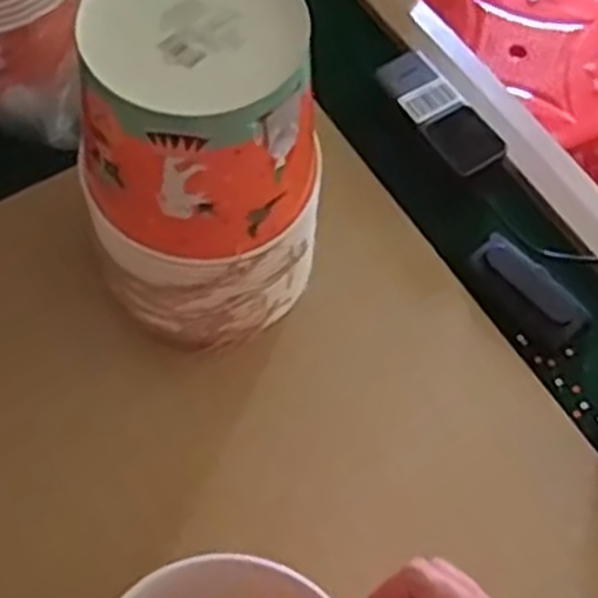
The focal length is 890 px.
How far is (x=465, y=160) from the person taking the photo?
737mm

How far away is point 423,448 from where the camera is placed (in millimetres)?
675

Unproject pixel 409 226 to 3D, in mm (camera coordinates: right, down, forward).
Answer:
(90, -59, 721)

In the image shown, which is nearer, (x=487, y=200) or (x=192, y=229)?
(x=192, y=229)

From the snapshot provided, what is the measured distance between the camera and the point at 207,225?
54.3cm

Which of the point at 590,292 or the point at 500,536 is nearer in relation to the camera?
the point at 500,536

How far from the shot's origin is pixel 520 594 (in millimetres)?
642

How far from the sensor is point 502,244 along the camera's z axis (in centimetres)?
73.1

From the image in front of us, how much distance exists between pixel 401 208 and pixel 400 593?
14.23 inches

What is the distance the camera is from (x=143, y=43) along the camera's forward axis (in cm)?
48.8

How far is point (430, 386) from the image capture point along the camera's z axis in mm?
678

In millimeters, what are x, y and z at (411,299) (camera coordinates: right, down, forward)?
(85, 0, 680)

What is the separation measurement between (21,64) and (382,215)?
1.004 feet

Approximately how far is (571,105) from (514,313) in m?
0.41

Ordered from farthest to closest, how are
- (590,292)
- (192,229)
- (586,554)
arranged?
1. (590,292)
2. (586,554)
3. (192,229)

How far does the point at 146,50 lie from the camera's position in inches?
19.19

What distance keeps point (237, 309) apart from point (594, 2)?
69.3 centimetres

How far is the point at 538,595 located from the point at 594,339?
0.651 ft

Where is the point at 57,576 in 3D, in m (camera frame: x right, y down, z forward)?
(-0.210, 0.240, 0.793)

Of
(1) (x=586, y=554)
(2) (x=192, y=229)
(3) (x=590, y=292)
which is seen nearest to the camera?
(2) (x=192, y=229)

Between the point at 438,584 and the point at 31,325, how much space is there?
0.47 meters

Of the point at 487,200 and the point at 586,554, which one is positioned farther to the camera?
the point at 487,200

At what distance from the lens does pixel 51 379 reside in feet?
2.64
